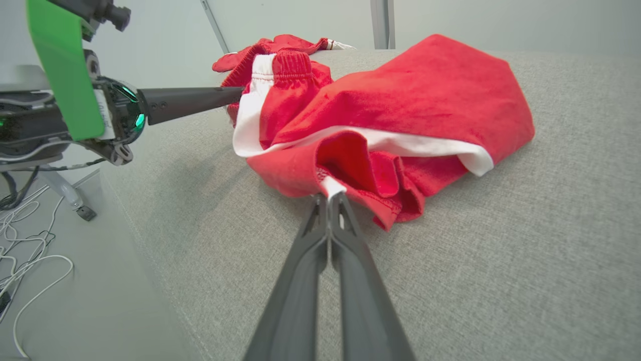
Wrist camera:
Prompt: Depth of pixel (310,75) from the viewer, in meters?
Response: 0.183 meters

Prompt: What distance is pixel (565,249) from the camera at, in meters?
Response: 0.114 meters

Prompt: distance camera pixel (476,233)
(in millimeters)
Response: 132 millimeters

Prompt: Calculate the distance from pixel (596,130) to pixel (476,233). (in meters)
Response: 0.121 meters

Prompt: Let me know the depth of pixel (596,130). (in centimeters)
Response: 15.8 centimeters

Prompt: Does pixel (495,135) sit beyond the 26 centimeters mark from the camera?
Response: No

